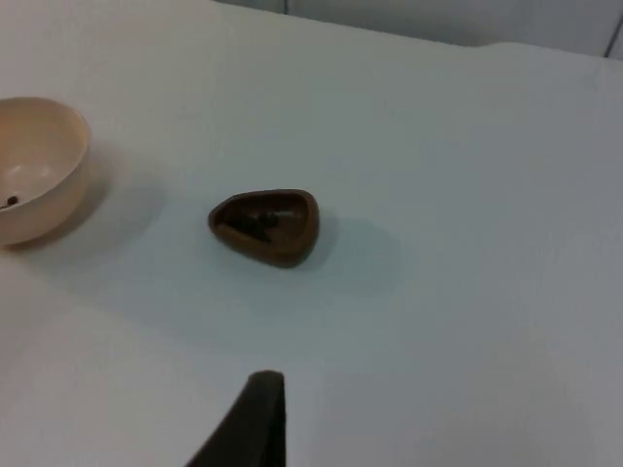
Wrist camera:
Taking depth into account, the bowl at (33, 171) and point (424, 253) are 37.0 cm apart.
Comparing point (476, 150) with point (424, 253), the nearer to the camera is point (424, 253).
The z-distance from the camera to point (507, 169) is 57.2 cm.
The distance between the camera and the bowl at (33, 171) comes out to 56.4 cm.
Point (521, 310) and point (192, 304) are 25.7 cm apart.
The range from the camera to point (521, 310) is 46.3 cm.
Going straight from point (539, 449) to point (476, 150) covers 30.2 cm.
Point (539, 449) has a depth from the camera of 38.9 cm.
